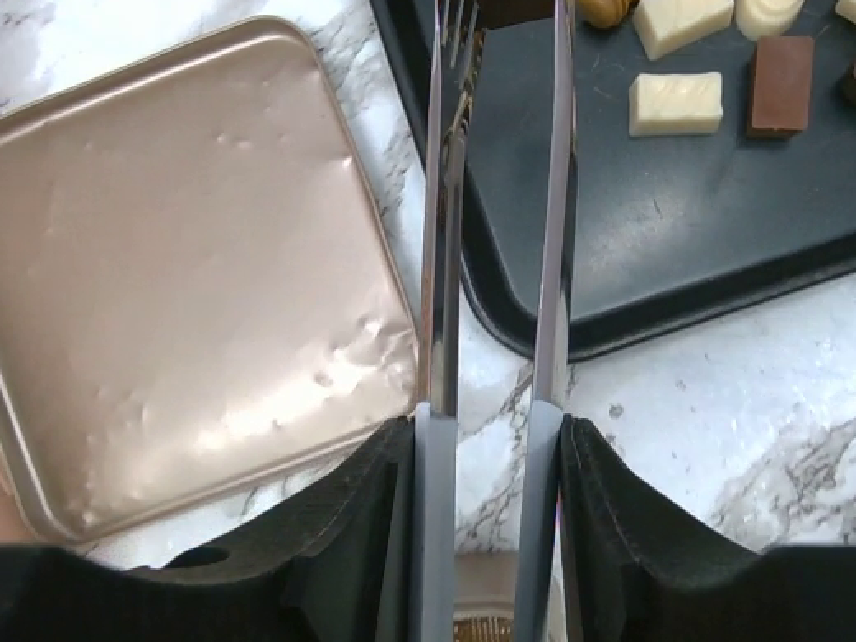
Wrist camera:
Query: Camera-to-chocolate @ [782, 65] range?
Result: 248 millimeters
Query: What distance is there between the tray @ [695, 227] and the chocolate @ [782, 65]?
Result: 69 millimeters
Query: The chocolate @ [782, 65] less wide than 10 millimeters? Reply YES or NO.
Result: NO
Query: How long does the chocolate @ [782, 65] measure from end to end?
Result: 38 millimeters
